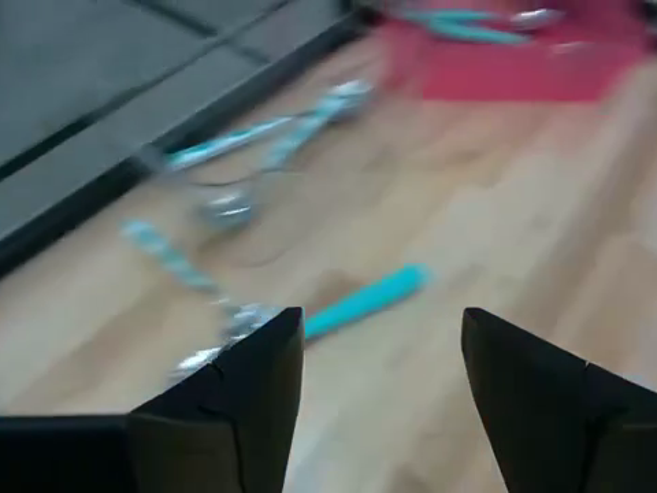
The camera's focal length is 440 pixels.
| point (523, 334) range from camera | 88 mm |
| point (463, 154) range from camera | 420 mm |
| point (18, 330) range from camera | 329 mm |
| point (85, 110) range from camera | 1811 mm |
